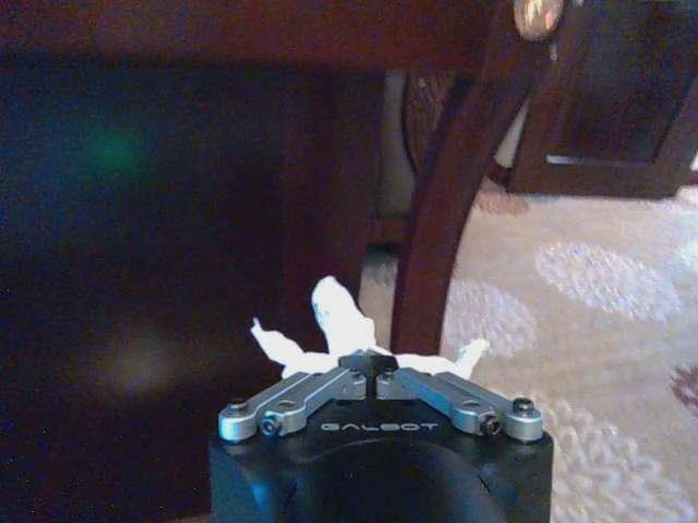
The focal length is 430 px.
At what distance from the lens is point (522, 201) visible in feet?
6.097

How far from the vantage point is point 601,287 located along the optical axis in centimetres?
134.2

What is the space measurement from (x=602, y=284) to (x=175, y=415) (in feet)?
4.252

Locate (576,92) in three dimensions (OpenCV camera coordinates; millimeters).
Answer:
(950, -709, 1735)

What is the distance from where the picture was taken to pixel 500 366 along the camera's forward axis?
1.012m

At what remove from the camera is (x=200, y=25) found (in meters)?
0.292

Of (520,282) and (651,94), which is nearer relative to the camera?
(520,282)

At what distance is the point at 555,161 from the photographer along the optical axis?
1866 mm

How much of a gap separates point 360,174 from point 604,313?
86.7cm

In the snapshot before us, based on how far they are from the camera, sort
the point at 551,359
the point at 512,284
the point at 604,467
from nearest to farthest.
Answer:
the point at 604,467 < the point at 551,359 < the point at 512,284

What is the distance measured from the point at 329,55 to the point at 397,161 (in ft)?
2.861

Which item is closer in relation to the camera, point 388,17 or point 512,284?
point 388,17

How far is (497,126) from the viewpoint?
0.419m

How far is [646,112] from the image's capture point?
1.810m

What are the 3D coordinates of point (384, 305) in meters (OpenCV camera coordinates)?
(0.108, 0.110, 1.153)

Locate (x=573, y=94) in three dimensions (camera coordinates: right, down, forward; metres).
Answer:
(0.938, -0.702, 1.739)

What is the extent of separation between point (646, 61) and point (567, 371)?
4.700 ft

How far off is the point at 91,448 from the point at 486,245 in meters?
1.276

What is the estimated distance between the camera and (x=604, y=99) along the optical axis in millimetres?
1759

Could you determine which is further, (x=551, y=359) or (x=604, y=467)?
(x=551, y=359)

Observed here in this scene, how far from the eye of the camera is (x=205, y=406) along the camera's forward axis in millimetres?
742

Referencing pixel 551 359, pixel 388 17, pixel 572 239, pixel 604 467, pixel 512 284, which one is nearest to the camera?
pixel 388 17

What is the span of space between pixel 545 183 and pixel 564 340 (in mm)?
1024
